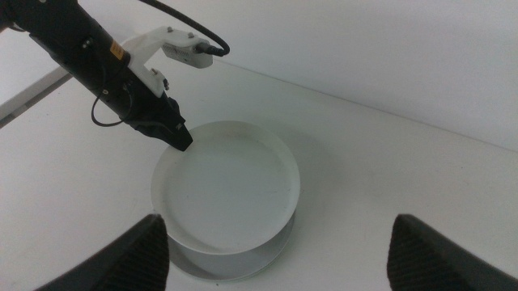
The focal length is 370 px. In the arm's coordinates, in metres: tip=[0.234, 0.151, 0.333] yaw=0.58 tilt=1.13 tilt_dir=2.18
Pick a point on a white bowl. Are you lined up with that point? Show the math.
White bowl: at (227, 186)
Where the gripper would land if lowered straight down: below the picture
Gap right in the picture ≈ -0.073 m
Gap up in the picture ≈ 0.261 m
Picture right, in the arm's axes = (cos(yaw), sin(yaw)) = (cos(0.58), sin(0.58)) = (0.836, 0.548)
Picture up, in the arm's axes = (-sin(yaw), cos(yaw)) = (-0.548, 0.836)
Move = gap right × picture right + gap up × picture up = -0.073 × (0.836, 0.548) + 0.261 × (-0.548, 0.836) = (-0.204, 0.178) m
Target = tip + move = (0.234, 0.151) + (-0.204, 0.178) = (0.030, 0.329) m
Distance to move = √((-0.204)² + 0.178²) = 0.271 m
Lined up (within 0.02 m)? 0.271 ≥ 0.02, so no
